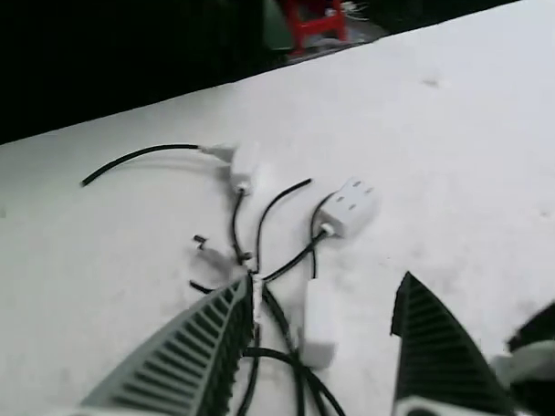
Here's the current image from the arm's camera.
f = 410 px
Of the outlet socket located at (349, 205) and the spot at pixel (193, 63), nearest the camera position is the outlet socket located at (349, 205).
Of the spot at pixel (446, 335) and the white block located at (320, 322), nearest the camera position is the spot at pixel (446, 335).
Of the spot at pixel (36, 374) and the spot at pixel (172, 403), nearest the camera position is the spot at pixel (172, 403).
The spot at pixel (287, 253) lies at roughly 12.8 in from the camera.
